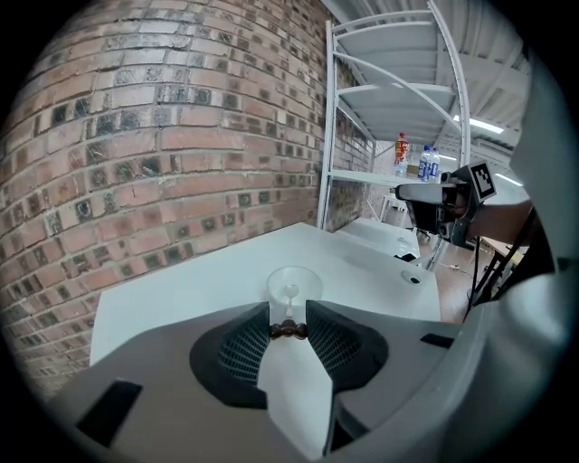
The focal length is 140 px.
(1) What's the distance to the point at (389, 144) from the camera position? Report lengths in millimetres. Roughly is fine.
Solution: about 1130 mm
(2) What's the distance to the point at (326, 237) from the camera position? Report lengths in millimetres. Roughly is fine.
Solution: about 547 mm
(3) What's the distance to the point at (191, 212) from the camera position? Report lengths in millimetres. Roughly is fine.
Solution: about 330 mm
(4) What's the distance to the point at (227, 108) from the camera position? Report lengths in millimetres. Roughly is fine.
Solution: about 296 mm
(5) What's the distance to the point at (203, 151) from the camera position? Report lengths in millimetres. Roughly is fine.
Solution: about 300 mm
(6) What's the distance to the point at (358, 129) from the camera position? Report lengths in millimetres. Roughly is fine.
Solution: about 903 mm
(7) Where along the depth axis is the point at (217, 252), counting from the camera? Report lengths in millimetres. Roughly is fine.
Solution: about 405 mm
